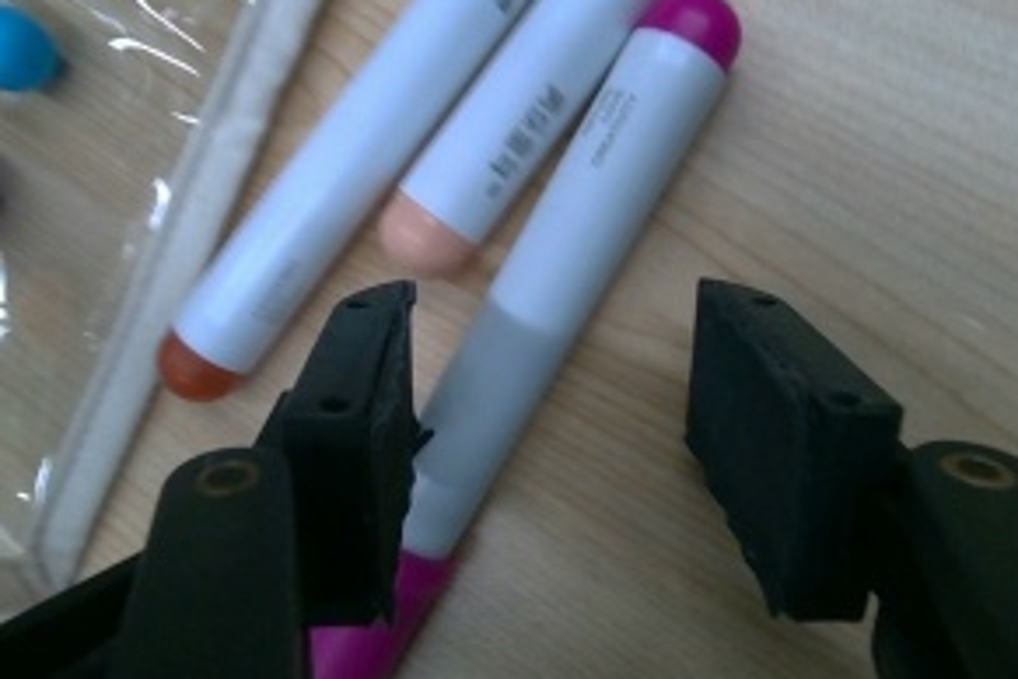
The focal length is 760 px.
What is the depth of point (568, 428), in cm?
11.7
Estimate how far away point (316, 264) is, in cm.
12.2
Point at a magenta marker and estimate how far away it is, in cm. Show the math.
Pixel: (666, 78)
Opposite edges: (474, 327), (553, 371)
Span in pixels = sqrt((553 - 474)**2 + (371 - 327)**2) = 90 px
Real span ~ 1.3 cm
Distance from the camera = focal length * real span / span in pixels = 760 * 1.3 / 90 = 11.0 cm
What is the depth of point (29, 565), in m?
0.14
